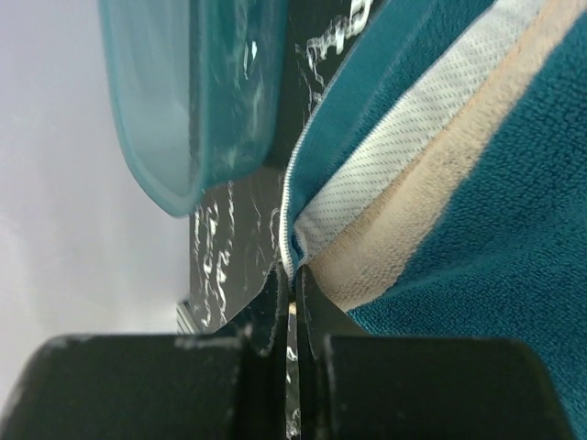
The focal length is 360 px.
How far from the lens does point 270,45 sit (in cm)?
26.8

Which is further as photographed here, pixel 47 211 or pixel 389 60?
pixel 47 211

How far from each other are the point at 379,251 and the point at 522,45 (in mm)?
96

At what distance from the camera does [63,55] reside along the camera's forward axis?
0.362 m

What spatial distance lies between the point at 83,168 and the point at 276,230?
0.883 ft

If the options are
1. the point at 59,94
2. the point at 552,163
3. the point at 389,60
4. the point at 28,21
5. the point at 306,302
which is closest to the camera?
the point at 306,302

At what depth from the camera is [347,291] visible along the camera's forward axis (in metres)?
0.157

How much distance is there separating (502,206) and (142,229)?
475mm

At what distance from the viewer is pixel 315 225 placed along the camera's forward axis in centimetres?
15.8

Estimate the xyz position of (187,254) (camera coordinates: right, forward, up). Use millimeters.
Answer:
(-164, 536, -46)

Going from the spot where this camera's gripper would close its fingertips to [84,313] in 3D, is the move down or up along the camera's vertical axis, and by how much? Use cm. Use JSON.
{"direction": "down", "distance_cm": 11.3}

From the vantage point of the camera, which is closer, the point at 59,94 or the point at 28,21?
the point at 28,21

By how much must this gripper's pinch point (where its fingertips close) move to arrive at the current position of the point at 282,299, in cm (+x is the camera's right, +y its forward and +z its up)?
(-0.3, -4.8, -0.2)

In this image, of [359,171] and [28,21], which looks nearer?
[359,171]

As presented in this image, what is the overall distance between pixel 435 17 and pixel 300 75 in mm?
117

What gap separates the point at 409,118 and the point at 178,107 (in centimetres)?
32.9

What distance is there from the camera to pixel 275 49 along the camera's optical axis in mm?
264

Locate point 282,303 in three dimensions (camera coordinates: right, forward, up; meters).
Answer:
(-0.004, 0.099, -0.022)

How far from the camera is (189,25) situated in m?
0.377

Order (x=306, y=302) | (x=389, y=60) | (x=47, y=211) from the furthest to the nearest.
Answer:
(x=47, y=211)
(x=389, y=60)
(x=306, y=302)

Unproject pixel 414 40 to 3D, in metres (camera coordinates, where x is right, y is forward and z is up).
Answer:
(0.051, 0.155, 0.080)

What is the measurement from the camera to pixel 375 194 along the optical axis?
0.505 ft

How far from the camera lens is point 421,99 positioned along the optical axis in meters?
0.150

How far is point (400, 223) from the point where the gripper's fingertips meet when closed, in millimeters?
50

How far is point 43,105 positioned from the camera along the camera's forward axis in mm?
372

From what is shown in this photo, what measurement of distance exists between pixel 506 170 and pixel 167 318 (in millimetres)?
604

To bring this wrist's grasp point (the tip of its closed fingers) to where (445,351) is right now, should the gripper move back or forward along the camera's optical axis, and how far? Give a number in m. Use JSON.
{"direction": "back", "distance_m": 0.116}
